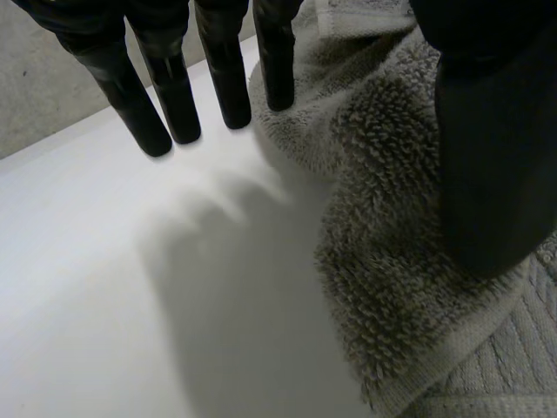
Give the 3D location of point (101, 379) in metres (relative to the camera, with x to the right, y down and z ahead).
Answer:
(-0.143, 0.135, 0.273)

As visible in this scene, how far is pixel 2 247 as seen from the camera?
1.317 ft

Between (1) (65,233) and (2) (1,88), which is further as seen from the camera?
(2) (1,88)

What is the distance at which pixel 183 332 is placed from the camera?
0.285 m

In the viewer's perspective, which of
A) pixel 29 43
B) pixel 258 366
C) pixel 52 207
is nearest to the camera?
pixel 258 366

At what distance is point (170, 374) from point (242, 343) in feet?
0.199

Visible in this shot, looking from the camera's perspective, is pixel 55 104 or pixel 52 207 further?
pixel 55 104

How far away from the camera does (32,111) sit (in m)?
0.580

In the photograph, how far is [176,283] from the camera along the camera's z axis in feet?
1.046

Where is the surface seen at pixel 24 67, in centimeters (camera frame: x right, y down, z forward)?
(-41.7, -23.7, 55.5)

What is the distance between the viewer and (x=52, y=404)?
266 mm

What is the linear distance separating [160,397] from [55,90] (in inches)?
22.35

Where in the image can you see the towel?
(392, 262)

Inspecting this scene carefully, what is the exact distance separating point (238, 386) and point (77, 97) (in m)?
0.591

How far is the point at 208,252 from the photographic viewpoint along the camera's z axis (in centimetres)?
33.6

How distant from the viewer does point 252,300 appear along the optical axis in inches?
11.50

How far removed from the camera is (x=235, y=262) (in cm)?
32.2

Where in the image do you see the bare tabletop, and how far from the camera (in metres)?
(131,305), 0.313 metres

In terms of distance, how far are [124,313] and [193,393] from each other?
0.106m
